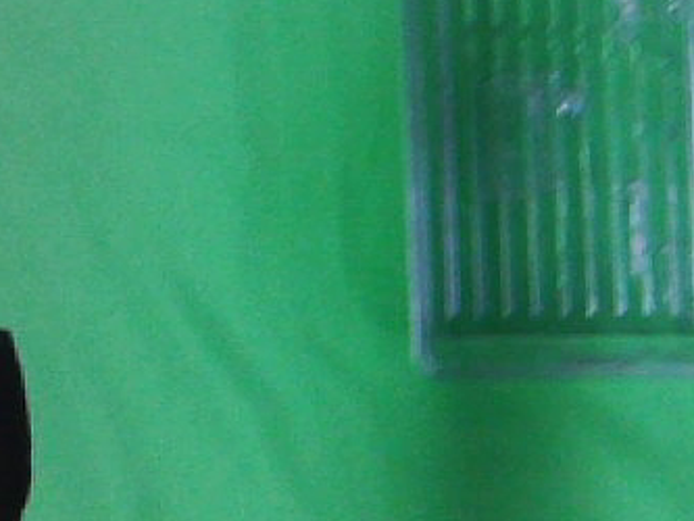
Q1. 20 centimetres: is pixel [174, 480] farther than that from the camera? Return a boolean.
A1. true

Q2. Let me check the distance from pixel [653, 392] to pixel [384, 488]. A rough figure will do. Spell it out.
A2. eleven centimetres

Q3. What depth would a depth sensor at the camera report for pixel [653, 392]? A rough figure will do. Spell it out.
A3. forty-one centimetres

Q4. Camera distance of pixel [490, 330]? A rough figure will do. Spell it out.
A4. forty centimetres

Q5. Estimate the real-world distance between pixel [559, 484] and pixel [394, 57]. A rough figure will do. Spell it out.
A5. eighteen centimetres

